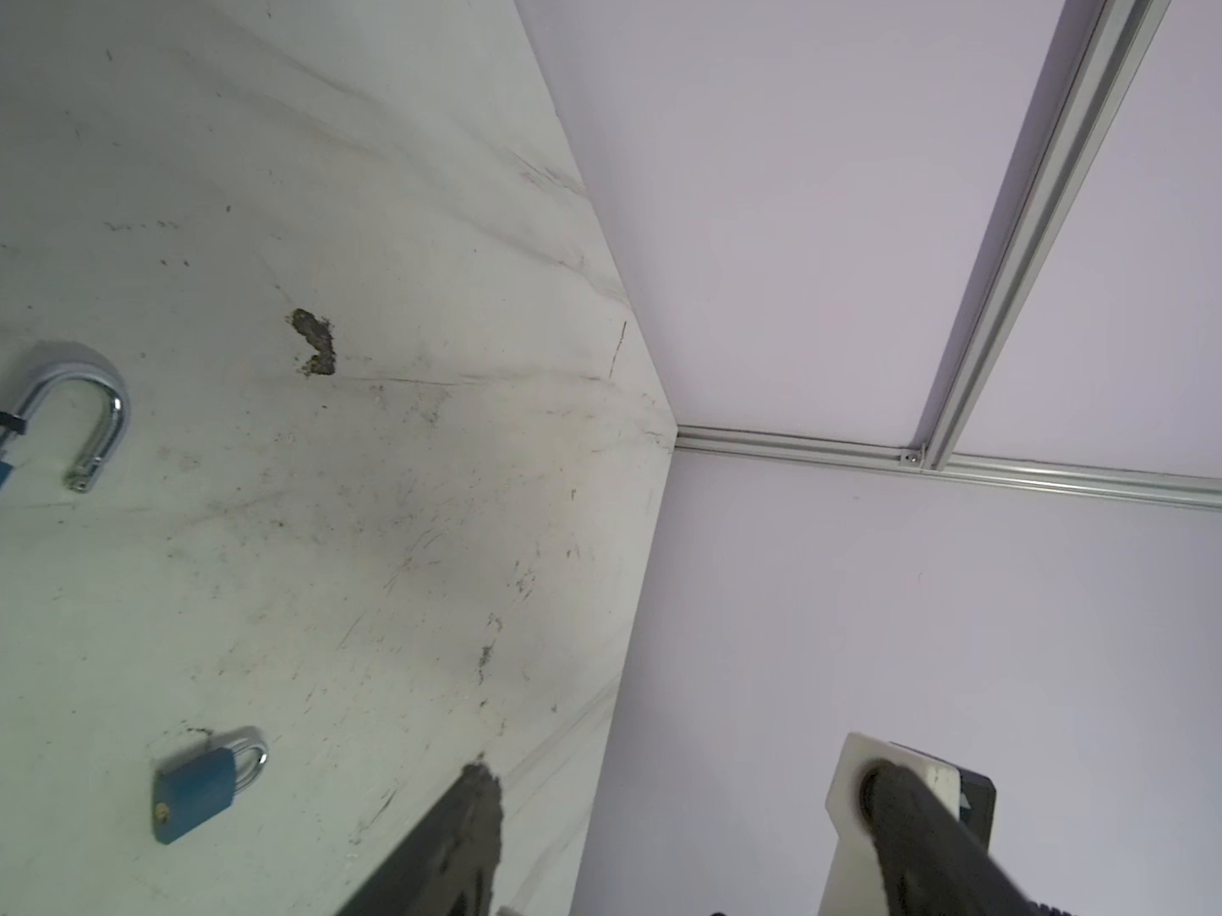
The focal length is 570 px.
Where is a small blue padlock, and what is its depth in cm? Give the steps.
Location: (197, 794)
Endpoints: (185, 749), (224, 810)
Apparent size = sqrt((224 - 185)**2 + (810 - 749)**2) = 72 px
Physical size ~ 2.9 cm
Depth = focal length * physical size / apparent size = 570 * 2.9 / 72 = 23.0 cm
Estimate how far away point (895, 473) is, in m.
0.867
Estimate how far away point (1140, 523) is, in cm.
77.9
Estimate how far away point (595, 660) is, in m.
0.660
